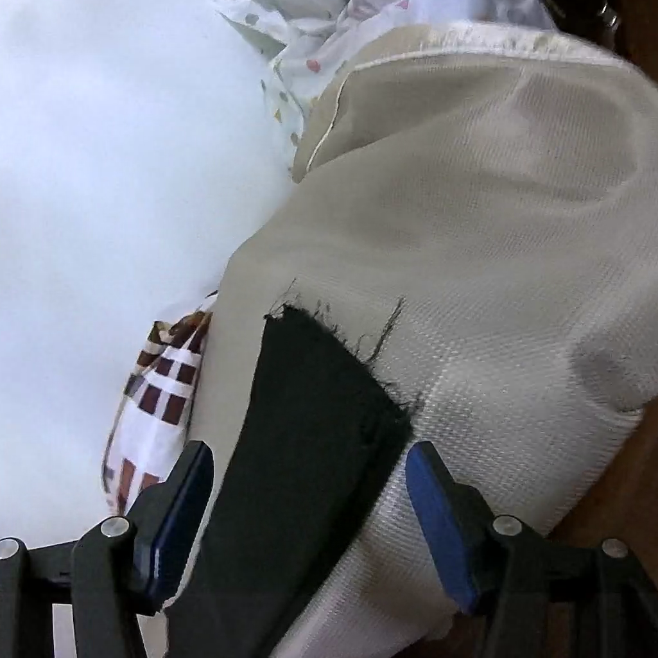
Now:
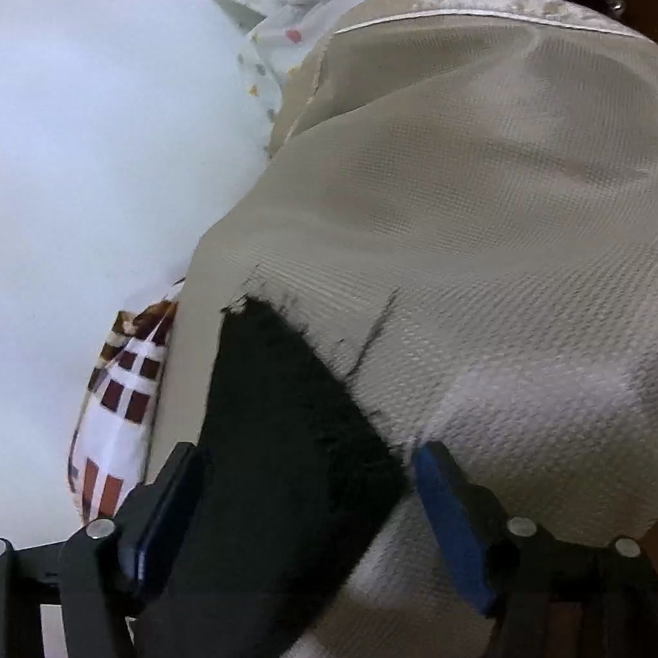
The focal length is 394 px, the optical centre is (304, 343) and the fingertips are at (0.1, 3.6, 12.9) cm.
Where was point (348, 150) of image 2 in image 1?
[367, 178]
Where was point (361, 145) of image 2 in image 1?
[381, 175]
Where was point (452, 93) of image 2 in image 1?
[458, 129]
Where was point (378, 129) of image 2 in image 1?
[395, 161]
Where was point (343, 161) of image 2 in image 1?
[365, 189]
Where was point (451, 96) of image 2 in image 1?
[457, 132]
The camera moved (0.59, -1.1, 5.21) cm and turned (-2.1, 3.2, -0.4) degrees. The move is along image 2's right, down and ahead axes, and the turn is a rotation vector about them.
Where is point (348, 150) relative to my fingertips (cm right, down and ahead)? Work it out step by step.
In image 1: (367, 178)
Lens distortion: too large to triangulate
Estimated depth ≈ 30.2 cm
Right of the camera ≈ 3.8 cm
Down from the camera ≈ -16.2 cm
Offset = (right, down, depth) - fingertips = (3.8, -16.2, 30.2) - (0.1, 3.6, 12.9) = (3.7, -19.8, 17.3) cm
Between the fingers? no
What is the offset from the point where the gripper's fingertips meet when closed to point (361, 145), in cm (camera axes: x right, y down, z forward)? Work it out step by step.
In image 1: (381, 175)
Lens distortion: too large to triangulate
Estimated depth ≈ 29.1 cm
Right of the camera ≈ 4.7 cm
Down from the camera ≈ -16.2 cm
Offset = (right, down, depth) - fingertips = (4.7, -16.2, 29.1) - (0.1, 3.6, 12.9) = (4.6, -19.8, 16.2) cm
Between the fingers? no
